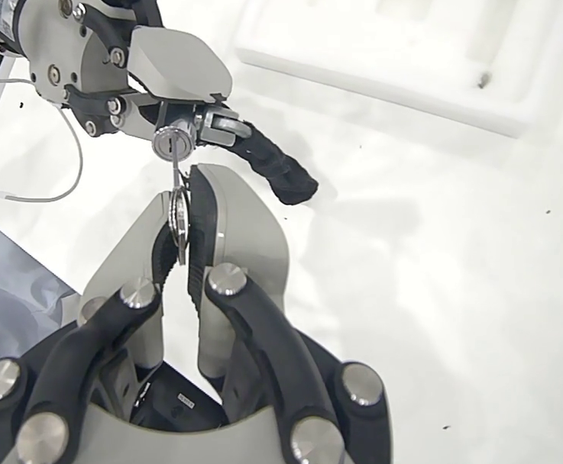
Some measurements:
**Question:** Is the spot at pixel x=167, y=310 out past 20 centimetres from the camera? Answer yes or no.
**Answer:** Yes

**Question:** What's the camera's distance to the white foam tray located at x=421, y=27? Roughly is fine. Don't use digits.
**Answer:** Thirty-eight centimetres

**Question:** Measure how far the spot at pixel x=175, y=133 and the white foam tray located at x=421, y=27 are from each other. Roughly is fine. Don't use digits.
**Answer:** Thirty-four centimetres

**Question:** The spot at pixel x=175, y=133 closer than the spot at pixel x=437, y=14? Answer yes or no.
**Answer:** Yes

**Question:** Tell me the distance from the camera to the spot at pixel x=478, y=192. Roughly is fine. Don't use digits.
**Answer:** Forty centimetres

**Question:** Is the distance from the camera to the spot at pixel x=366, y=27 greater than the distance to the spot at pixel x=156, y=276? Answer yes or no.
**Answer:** Yes

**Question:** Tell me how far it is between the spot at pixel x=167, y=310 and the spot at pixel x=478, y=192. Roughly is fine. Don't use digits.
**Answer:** Thirty-seven centimetres

